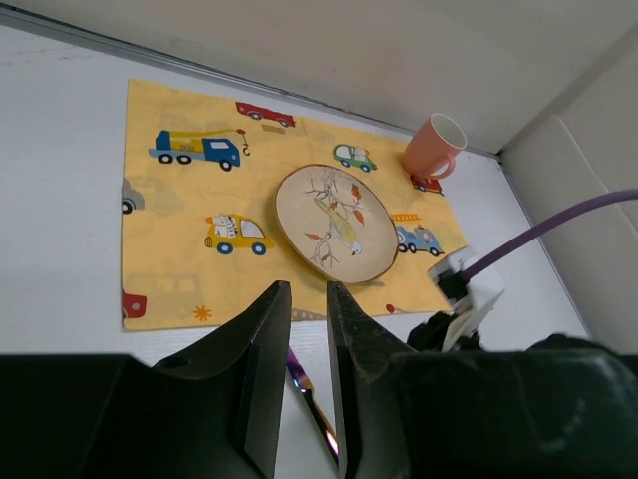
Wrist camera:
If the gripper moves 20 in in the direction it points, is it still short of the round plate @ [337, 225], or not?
No

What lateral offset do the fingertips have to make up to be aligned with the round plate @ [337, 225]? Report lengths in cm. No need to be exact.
right: 3

